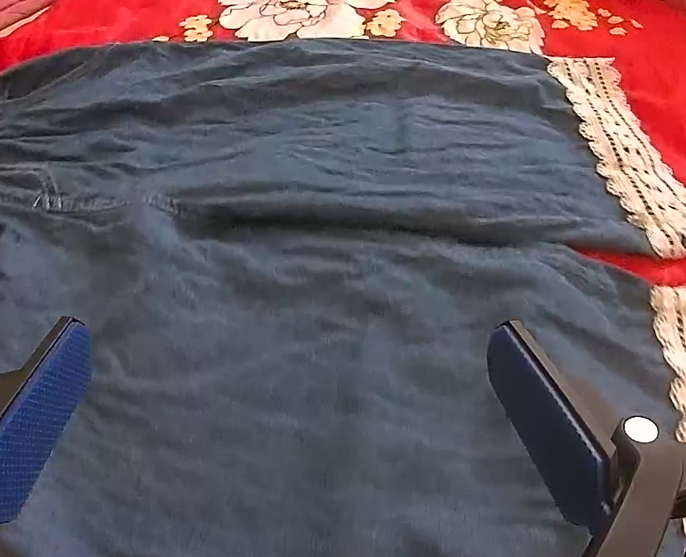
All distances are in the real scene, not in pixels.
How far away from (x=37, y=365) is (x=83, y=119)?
236 millimetres

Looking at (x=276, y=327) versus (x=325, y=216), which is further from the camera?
(x=325, y=216)

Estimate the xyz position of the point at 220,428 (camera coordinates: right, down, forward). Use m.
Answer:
(-0.043, 0.056, 0.171)

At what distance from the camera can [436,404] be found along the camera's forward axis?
180 millimetres

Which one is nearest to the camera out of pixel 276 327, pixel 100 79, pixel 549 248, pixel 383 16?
pixel 276 327

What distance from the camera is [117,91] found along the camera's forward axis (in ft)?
0.943

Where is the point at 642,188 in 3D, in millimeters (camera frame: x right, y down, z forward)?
(191, -47, 265)

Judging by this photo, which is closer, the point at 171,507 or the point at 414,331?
the point at 171,507

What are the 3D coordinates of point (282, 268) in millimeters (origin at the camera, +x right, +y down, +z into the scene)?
(-26, -4, 212)

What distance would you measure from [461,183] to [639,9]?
41.6 cm

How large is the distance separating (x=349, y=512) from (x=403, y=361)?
0.063 meters

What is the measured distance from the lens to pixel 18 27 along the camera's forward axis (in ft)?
1.287

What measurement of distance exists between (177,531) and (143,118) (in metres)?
0.237

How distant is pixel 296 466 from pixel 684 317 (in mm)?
197

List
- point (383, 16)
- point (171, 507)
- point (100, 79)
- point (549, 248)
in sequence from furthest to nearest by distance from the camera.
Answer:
point (383, 16)
point (100, 79)
point (549, 248)
point (171, 507)

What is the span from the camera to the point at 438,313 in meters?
0.203

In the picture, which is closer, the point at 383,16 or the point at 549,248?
the point at 549,248

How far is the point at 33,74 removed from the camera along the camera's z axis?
0.284 m

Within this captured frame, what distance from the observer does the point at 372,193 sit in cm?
23.4

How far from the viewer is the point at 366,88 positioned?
30.4 cm

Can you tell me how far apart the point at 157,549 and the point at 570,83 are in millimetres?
391

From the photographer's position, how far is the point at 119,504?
0.492 feet

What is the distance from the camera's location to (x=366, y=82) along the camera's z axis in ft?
1.001
